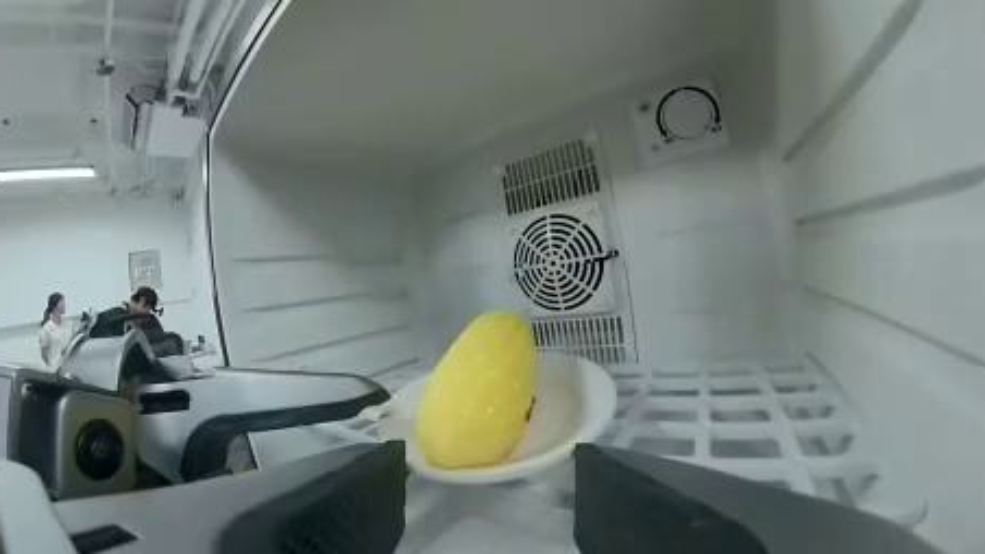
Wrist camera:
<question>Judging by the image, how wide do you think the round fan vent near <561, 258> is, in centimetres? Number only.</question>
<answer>7.8</answer>
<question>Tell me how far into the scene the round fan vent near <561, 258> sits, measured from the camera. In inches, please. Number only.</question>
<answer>10.5</answer>
